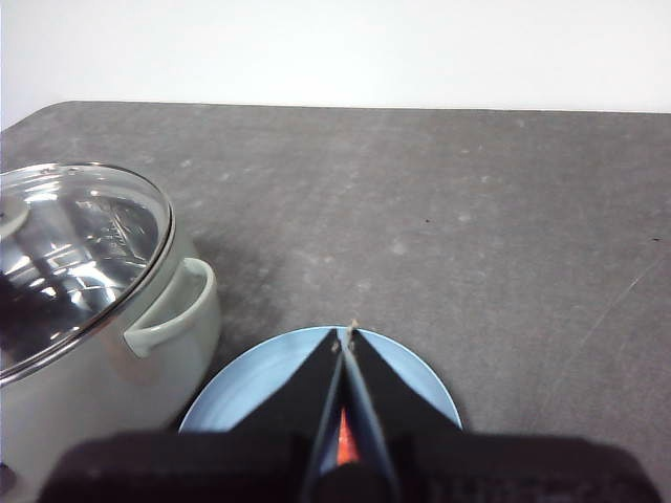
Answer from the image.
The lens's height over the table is 333 mm.
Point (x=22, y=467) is 72 mm above the table.
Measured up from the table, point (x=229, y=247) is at 0 mm.
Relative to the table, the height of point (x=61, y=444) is 75 mm.
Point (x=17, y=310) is 59 mm above the table.
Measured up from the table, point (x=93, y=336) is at 133 mm.
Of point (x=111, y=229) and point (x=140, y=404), point (x=140, y=404) is lower.
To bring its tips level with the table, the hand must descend 226 mm.
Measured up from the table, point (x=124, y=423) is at 58 mm.
